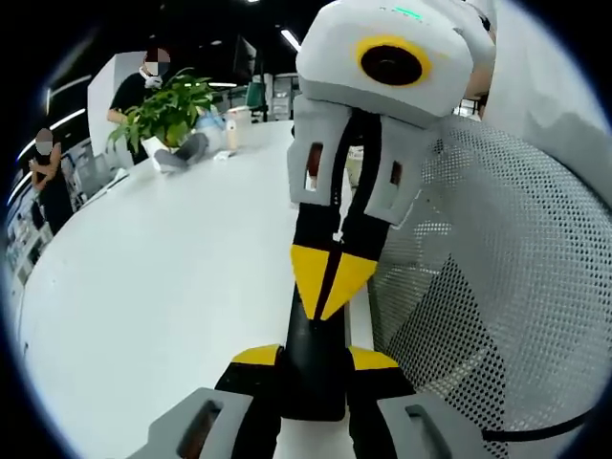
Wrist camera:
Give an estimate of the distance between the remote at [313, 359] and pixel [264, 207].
~8.5 in
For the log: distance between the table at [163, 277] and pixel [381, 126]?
~9.1 in
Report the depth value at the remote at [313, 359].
~3.8 in
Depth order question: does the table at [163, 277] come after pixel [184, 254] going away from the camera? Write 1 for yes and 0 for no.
0
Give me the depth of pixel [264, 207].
~10.5 in
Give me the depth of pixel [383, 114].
~3.1 in
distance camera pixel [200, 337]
~5.0 in
